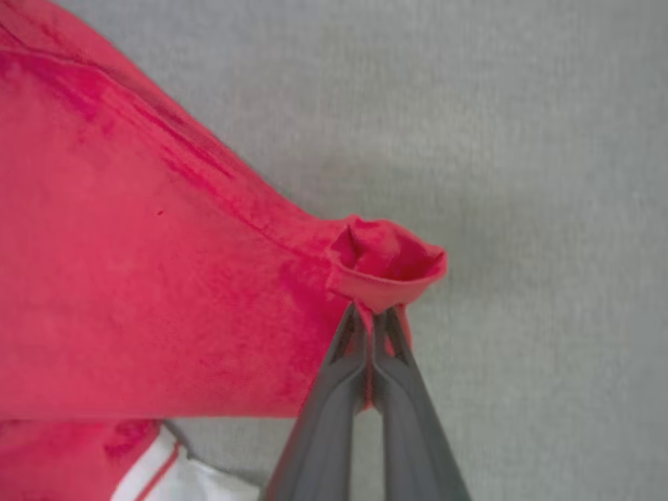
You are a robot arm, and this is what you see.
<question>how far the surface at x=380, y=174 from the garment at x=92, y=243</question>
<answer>0.150 m</answer>
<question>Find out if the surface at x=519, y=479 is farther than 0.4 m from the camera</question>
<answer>no</answer>
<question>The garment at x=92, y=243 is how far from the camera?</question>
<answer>0.180 m</answer>
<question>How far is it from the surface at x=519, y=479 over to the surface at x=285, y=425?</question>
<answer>0.134 m</answer>
